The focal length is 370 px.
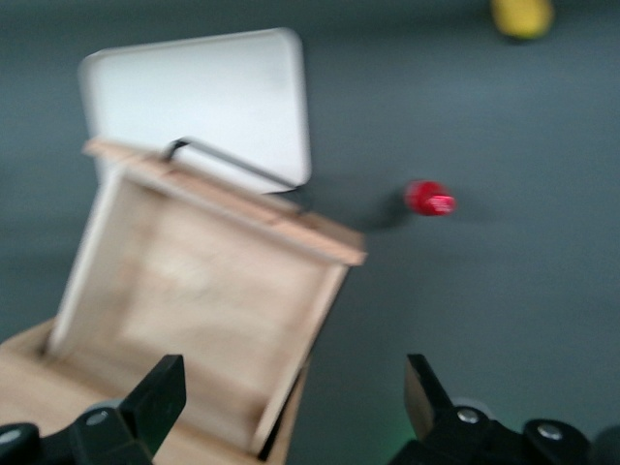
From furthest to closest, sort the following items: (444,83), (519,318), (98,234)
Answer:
(519,318) → (444,83) → (98,234)

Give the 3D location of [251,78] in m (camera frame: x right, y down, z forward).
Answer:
(-0.106, -0.260, 0.627)

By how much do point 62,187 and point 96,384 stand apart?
0.443 meters

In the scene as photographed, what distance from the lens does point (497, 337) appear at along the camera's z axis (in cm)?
67.7

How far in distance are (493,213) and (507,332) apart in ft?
0.727

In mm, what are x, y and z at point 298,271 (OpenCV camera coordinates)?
(-17, 42, 411)

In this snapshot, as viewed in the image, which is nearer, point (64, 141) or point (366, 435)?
point (64, 141)

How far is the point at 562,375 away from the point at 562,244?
0.242m

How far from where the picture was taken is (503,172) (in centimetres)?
62.0

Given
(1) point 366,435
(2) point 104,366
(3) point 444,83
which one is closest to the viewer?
(2) point 104,366

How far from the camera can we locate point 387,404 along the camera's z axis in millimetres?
719

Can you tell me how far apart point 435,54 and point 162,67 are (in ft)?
1.495

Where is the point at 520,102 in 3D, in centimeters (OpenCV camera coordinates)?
(33.0, -21.0, 59.2)

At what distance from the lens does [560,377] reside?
667mm

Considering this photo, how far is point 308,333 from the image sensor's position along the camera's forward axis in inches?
16.03

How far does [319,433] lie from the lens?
74.2 centimetres

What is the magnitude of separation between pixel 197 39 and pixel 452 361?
2.388 feet

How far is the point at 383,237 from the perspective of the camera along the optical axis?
660 millimetres

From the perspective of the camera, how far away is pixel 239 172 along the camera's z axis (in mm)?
656

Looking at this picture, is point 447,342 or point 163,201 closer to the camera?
point 163,201

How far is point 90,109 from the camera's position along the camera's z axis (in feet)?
2.140

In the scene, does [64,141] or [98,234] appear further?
[64,141]

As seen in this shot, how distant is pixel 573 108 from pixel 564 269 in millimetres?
264
